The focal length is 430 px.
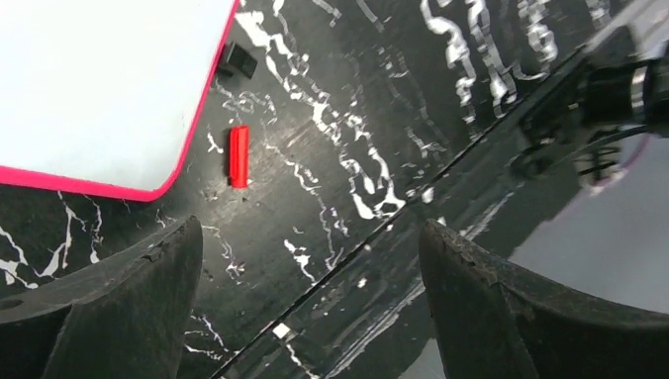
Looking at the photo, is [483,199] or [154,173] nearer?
[154,173]

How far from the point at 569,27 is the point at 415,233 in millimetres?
273

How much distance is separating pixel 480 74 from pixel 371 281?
0.682ft

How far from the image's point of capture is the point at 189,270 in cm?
13.1

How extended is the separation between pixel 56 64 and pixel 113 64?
0.094 ft

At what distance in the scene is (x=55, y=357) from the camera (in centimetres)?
6.4

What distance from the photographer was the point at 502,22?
0.393m

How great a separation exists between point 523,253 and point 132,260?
41.6cm

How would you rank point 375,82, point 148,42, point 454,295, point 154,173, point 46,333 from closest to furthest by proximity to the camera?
point 46,333
point 454,295
point 148,42
point 154,173
point 375,82

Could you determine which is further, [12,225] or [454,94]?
[454,94]

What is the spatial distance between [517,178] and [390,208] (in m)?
0.149

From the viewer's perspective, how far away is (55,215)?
0.795ft

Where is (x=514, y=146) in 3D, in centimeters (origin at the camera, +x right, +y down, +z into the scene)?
(17.2, -4.1, 41.6)

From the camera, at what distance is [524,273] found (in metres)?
0.098

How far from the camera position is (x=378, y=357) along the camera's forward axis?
0.366 m

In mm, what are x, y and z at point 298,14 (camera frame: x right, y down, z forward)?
(-26, -125, 300)

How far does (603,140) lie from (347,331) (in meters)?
0.297

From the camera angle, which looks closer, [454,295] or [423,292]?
[454,295]

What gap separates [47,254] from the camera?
0.242m

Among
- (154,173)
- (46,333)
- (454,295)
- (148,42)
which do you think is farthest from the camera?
(154,173)

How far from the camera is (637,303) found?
0.551 meters

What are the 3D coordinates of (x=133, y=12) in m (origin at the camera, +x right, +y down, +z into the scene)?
(-0.084, -0.074, 0.171)

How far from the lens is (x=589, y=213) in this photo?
1.585 feet
